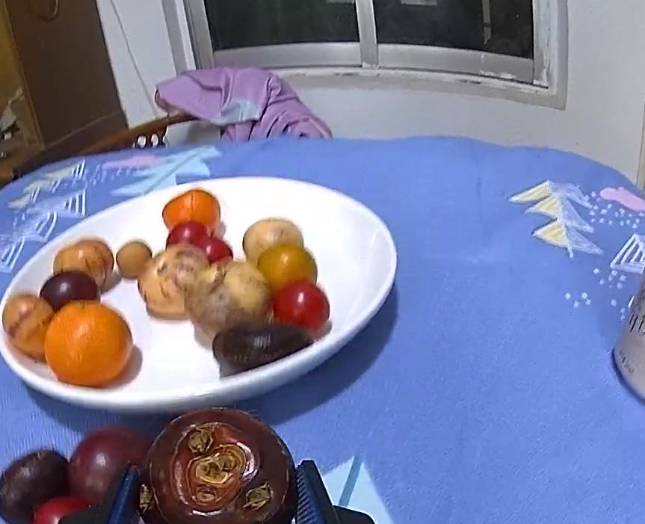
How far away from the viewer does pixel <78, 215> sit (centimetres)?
44.3 cm
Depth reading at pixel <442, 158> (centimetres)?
51.4 cm
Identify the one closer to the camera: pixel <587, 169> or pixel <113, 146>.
Pixel <587, 169>
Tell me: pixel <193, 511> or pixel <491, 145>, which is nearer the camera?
Pixel <193, 511>
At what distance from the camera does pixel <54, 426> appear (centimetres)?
20.3 cm
